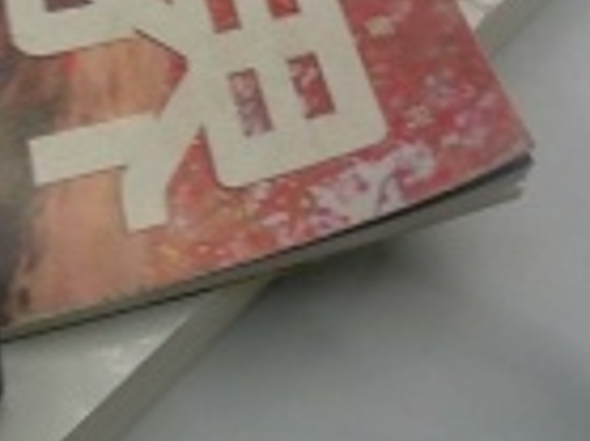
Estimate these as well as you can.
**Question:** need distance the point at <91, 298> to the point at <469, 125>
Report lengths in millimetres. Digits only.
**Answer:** 49

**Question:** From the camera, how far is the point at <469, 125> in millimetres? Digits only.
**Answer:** 111

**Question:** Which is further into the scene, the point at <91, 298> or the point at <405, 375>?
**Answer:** point at <405, 375>

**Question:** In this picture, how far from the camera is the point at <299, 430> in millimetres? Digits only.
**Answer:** 119

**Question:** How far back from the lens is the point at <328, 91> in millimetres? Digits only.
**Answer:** 113

